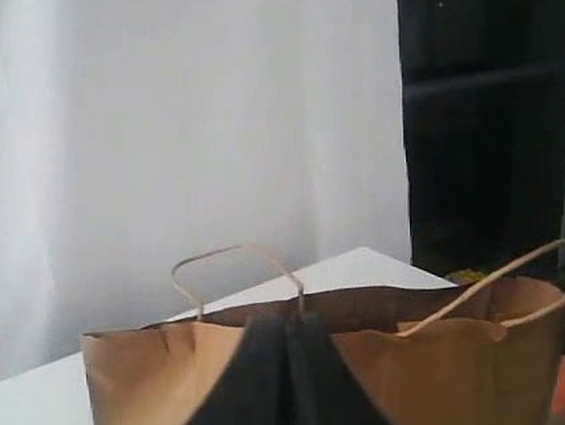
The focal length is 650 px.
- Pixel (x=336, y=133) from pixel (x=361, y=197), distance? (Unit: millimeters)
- 132 mm
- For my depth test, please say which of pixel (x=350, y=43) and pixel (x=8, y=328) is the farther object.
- pixel (x=350, y=43)
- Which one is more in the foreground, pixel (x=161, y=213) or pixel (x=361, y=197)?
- pixel (x=161, y=213)
